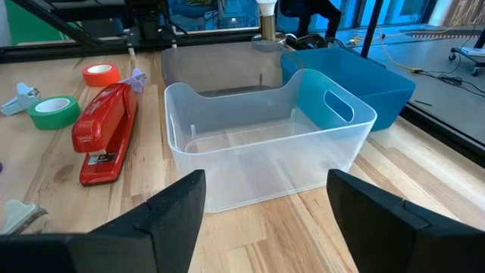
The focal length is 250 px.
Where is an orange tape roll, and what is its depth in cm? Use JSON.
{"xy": [101, 74], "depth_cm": 46.3}
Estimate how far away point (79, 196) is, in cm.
25.3
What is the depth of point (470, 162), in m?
0.301
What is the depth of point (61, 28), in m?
0.562
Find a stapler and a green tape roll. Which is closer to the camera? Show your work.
Stapler: at (103, 126), depth ≈ 27.0 cm
Green tape roll: at (54, 113), depth ≈ 34.5 cm
Compare the depths: 27.0 < 34.5
Answer: stapler
